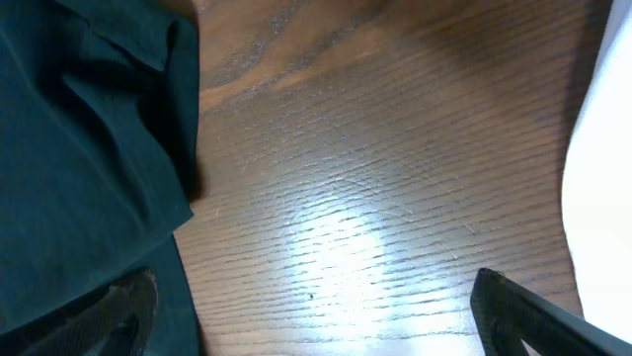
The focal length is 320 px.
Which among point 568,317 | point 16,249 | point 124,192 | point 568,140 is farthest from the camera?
point 16,249

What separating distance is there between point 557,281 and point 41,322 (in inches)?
8.06

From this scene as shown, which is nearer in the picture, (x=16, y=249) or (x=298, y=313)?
(x=298, y=313)

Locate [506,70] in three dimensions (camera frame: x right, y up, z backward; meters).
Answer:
(0.087, 0.047, -0.143)

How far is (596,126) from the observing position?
0.450 feet

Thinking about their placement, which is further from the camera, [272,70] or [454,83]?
[272,70]

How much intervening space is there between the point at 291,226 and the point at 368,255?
0.158 feet

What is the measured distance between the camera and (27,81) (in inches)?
8.03

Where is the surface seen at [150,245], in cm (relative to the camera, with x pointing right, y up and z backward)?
(-11.2, -4.8, -22.0)

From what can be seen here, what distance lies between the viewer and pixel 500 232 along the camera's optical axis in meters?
0.16

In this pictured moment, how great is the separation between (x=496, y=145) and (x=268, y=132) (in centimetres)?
11.6

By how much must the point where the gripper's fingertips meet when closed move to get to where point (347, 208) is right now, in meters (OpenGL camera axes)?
(0.019, 0.017, -0.085)

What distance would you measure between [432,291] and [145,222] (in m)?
0.19

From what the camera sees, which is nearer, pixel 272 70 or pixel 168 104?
pixel 272 70

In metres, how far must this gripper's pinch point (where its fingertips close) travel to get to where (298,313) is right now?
0.13

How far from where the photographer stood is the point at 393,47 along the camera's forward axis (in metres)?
0.15

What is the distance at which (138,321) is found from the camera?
0.283 ft

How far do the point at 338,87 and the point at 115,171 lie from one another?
15.5cm

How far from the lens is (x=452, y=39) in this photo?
0.474 feet

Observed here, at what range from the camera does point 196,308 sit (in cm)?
23.1

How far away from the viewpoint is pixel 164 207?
20.8 centimetres

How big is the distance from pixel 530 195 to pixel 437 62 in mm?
78

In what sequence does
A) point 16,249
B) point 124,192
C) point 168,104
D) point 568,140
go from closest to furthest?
point 568,140
point 168,104
point 124,192
point 16,249

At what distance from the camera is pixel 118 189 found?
0.21 meters

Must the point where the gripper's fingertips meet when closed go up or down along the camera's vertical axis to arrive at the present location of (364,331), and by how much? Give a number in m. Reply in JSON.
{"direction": "down", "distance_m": 0.062}

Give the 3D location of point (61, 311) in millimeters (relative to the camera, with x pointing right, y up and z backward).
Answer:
(-51, -28, -65)

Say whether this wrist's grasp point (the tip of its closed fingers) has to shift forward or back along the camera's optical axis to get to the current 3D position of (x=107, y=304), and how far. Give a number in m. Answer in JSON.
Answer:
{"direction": "back", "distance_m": 0.022}
